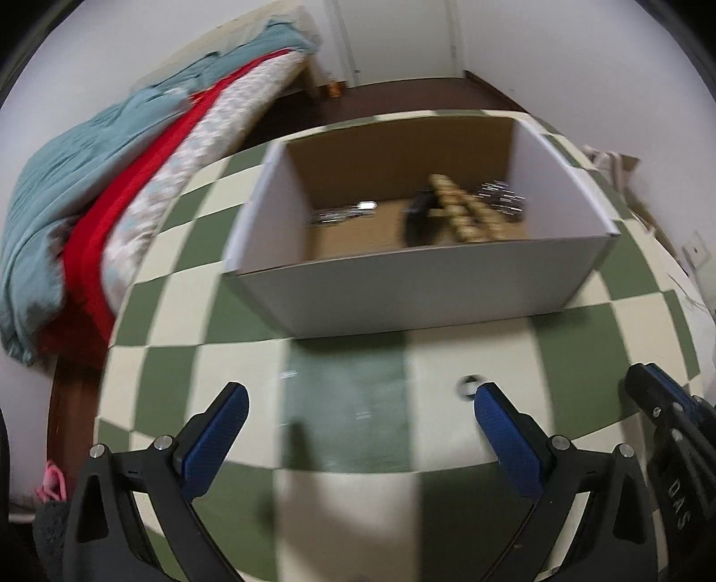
which of pixel <525, 448> and pixel <485, 206> does the camera see from farther away
Return JSON.
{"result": "pixel <485, 206>"}
Say how far pixel <198, 157> is from pixel <525, 448>. [centimetres] Return JSON.
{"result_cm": 62.7}
Who's closer to the camera, pixel <240, 145> or pixel <291, 510>? Return JSON.
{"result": "pixel <291, 510>"}
Tell me the distance between the camera and pixel <198, 157>. [centimetres] Return JSON.
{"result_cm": 42.9}
Is pixel <432, 192> or pixel <218, 122> the nearer one? Return JSON.
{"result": "pixel <432, 192>"}
Please determine how far apart pixel <485, 206> and pixel <240, 145> are. [centimetres] Return JSON.
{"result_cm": 68.8}
